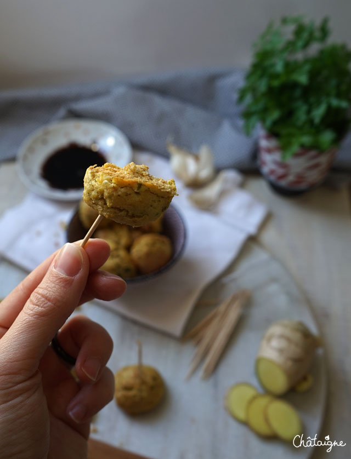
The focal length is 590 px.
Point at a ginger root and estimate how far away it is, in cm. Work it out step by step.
Location: (284, 355)
Opposite edges: (269, 392), (300, 322)
Size in pixels = √((300 − 269)² + (392 − 322)²) = 77 px
True size ≈ 5.8 cm
Distance = focal length × true size / size in pixels = 590 × 5.8 / 77 = 44.4 cm
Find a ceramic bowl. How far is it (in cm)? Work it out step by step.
Location: (168, 230)
Opposite edges: (66, 234), (185, 241)
Size in pixels = √((185 − 66)² + (241 − 234)²) = 119 px
True size ≈ 9.9 cm
Distance = focal length × true size / size in pixels = 590 × 9.9 / 119 = 49.1 cm
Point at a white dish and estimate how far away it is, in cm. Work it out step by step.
Location: (63, 139)
Opposite edges: (18, 168), (122, 132)
Size in pixels = √((122 − 18)² + (168 − 132)²) = 110 px
True size ≈ 11.2 cm
Distance = focal length × true size / size in pixels = 590 × 11.2 / 110 = 60.1 cm
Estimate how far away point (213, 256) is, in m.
0.528
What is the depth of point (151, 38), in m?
0.637
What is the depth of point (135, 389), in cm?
44.0
